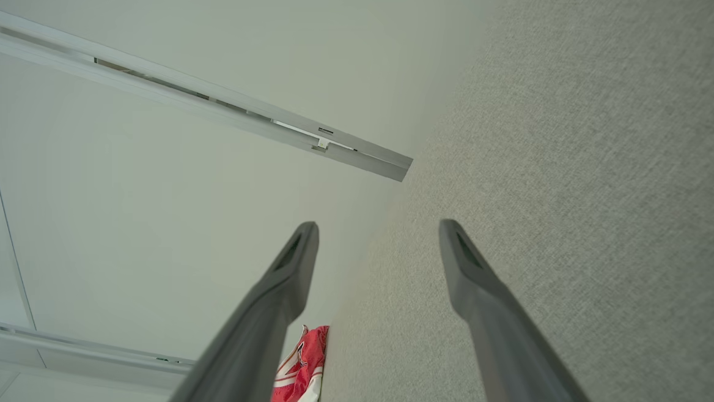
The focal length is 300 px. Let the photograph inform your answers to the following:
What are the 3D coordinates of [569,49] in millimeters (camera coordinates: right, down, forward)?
(149, -106, 204)

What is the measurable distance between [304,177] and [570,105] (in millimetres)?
674

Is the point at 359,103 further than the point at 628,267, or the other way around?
the point at 359,103

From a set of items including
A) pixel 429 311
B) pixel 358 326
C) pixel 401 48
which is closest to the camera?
pixel 429 311

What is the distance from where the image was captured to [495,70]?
291mm

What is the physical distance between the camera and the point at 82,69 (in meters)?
0.65

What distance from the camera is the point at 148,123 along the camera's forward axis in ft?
2.36

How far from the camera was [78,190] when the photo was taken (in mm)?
795

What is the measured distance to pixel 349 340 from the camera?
0.46 metres

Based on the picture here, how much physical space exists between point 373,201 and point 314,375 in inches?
17.91

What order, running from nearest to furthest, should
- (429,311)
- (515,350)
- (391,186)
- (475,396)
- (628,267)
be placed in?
(515,350), (628,267), (475,396), (429,311), (391,186)

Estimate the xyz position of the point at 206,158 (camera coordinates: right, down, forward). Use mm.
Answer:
(-375, -107, 765)

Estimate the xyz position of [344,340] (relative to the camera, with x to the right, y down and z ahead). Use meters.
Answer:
(-0.019, 0.225, 0.483)

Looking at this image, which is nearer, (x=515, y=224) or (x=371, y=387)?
(x=515, y=224)

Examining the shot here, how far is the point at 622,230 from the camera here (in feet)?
0.46

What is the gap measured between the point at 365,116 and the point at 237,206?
426 mm

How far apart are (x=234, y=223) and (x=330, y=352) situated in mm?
482

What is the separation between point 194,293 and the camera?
99.6cm

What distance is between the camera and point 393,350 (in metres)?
0.31

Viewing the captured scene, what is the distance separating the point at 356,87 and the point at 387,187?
0.28 metres

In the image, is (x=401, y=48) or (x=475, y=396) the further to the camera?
(x=401, y=48)

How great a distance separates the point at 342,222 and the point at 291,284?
31.49 inches

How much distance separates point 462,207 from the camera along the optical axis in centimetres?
26.8
